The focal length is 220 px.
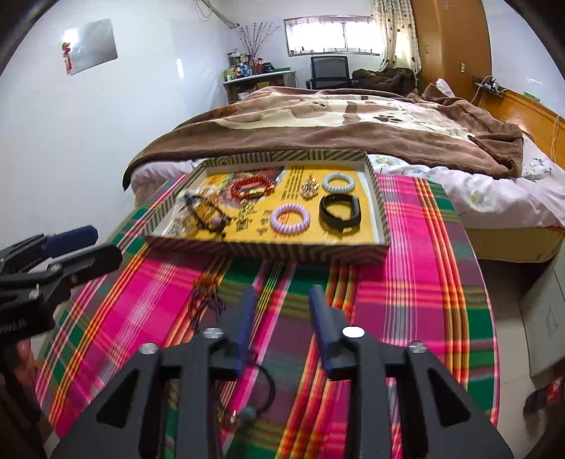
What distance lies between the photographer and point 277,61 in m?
2.017

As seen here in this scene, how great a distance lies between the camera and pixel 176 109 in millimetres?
1486

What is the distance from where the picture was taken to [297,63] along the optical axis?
78.59 inches

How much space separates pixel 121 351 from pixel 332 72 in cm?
276.0

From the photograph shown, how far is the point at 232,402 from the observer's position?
0.140 metres

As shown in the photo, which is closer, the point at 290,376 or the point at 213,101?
the point at 290,376

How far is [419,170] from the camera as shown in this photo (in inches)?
17.29

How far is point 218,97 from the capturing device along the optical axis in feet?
6.506

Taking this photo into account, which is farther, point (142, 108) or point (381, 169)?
point (142, 108)

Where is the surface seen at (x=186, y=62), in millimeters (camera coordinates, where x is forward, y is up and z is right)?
(1402, 1636, -882)

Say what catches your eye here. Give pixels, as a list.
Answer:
- thin black cord bracelet (261, 392)

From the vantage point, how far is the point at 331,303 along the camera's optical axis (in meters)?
0.198

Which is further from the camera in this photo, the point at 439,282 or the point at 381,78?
the point at 381,78

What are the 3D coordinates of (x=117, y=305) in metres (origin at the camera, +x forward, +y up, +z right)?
(0.223, -0.093, -0.222)

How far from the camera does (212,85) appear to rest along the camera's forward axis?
1.827 meters

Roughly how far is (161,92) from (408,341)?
2.010 meters

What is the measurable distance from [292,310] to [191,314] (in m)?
0.108

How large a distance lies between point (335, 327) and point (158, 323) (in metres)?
0.210
